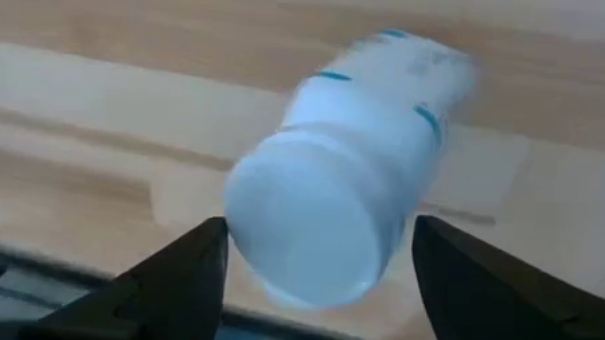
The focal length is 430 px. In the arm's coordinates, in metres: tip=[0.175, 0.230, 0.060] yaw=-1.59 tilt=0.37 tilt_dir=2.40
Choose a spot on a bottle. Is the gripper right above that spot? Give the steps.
Bottle: at (326, 186)
Where the gripper would land: (322, 234)
Error right in the picture ≈ 0.001 m
Error up in the picture ≈ 0.024 m
Picture right, in the arm's axes = (cos(yaw), sin(yaw)) = (cos(-1.59), sin(-1.59)) = (-0.019, -1.000)
Picture up, in the arm's axes = (-sin(yaw), cos(yaw)) = (1.000, -0.019)
Move = error right × picture right + error up × picture up = 0.001 × (-0.019, -1.000) + 0.024 × (1.000, -0.019) = (0.024, -0.001) m
New position = tip + move = (0.175, 0.230) + (0.024, -0.001) = (0.199, 0.229) m
Length of the move = √(0.024² + (-0.001)²) = 0.024 m
Lined up (within 0.02 m)? 0.024 ≥ 0.02, so no
